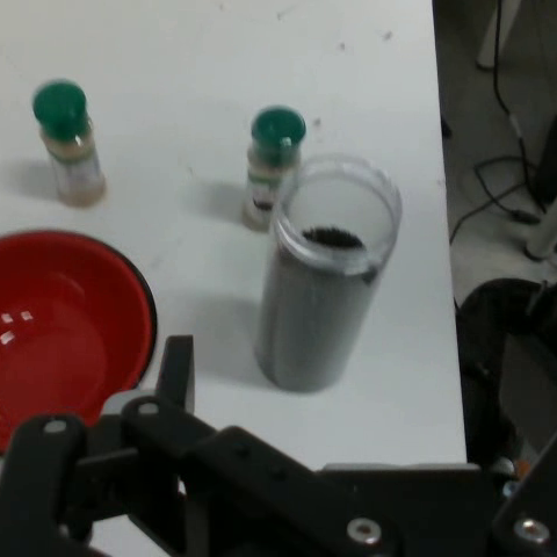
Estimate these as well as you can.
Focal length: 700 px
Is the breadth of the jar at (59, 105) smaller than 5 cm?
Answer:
yes
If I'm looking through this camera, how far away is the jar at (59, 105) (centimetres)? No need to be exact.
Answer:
It's roughly 47 cm from the lens.
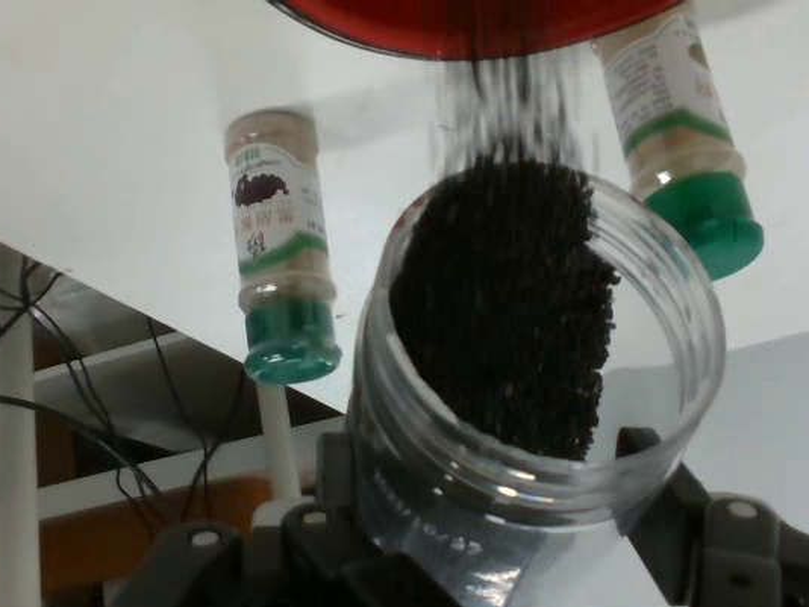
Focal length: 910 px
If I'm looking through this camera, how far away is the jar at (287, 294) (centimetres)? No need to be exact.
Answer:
It's roughly 34 cm from the lens.
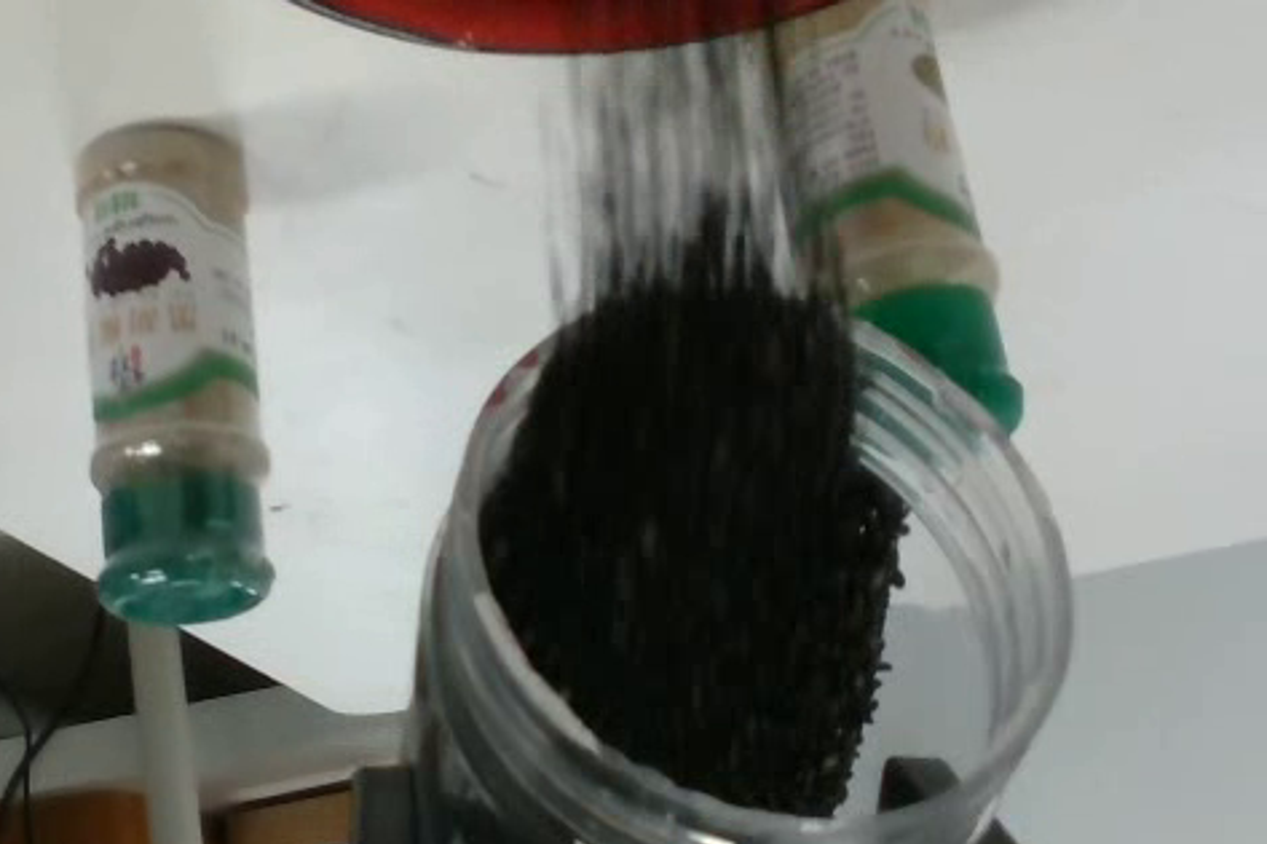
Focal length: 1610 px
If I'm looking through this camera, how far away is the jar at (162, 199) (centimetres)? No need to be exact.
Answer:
It's roughly 35 cm from the lens.
